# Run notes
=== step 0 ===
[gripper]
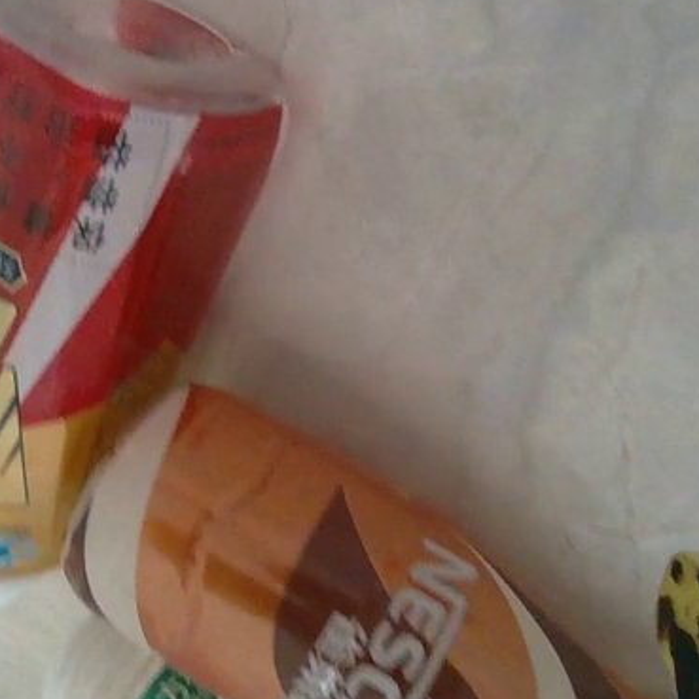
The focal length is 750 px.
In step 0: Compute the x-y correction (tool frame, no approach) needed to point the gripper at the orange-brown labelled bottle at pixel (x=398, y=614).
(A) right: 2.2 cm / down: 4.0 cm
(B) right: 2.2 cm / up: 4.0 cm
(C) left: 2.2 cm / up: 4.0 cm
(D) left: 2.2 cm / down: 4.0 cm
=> (A) right: 2.2 cm / down: 4.0 cm
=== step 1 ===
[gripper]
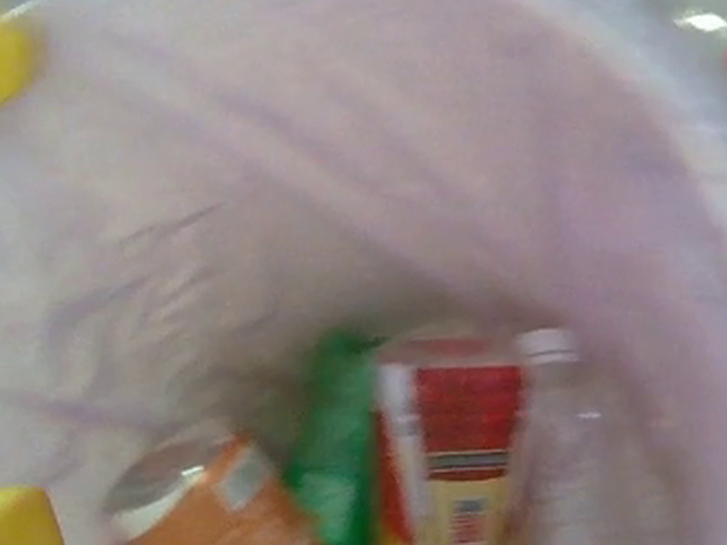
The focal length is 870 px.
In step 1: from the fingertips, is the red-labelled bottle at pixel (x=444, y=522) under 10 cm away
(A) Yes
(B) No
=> (B) No
